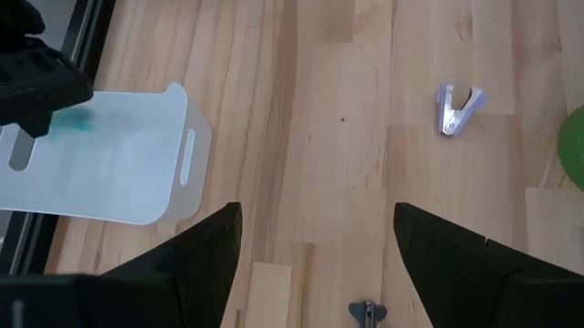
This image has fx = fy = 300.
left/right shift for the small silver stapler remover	right by 15.3 cm
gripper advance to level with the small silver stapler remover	21.6 cm
